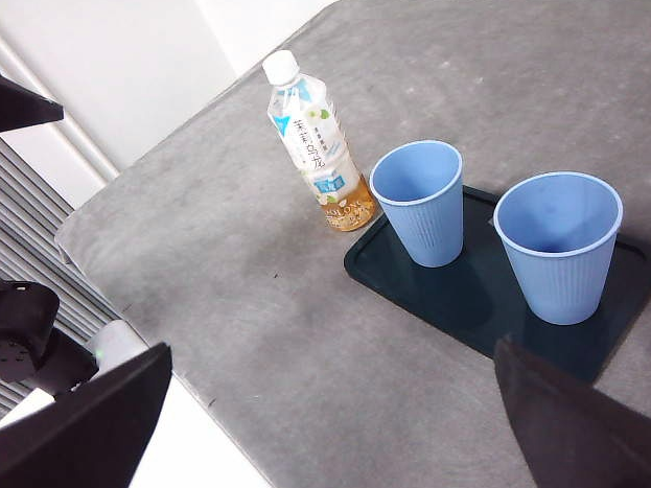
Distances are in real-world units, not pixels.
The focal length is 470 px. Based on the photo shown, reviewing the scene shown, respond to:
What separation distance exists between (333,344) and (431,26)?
60.1 centimetres

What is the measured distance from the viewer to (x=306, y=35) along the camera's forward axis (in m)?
0.97

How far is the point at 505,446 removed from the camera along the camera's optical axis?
348mm

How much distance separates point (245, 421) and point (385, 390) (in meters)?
0.14

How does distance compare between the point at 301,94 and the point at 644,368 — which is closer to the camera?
the point at 644,368

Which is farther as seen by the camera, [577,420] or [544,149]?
[544,149]

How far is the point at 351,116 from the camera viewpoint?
708mm

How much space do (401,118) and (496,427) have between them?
438 mm

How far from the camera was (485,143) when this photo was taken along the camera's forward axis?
1.859 feet

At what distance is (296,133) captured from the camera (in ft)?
1.45

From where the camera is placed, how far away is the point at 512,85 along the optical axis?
62.0 cm

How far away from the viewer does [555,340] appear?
1.251ft

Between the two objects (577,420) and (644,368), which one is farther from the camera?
(644,368)

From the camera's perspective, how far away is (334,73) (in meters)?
0.81

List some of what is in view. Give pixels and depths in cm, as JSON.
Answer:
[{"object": "pale bottle", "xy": [316, 145], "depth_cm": 45.6}]

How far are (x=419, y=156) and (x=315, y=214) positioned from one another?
0.611ft

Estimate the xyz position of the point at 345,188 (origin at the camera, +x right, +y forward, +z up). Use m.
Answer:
(0.021, 0.504, 0.060)

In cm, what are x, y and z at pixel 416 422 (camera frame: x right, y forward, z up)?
(7.4, 38.3, -14.5)
